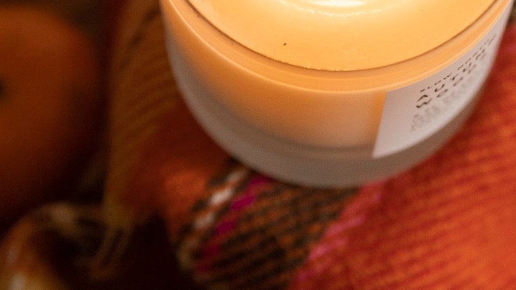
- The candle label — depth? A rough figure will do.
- 320 mm
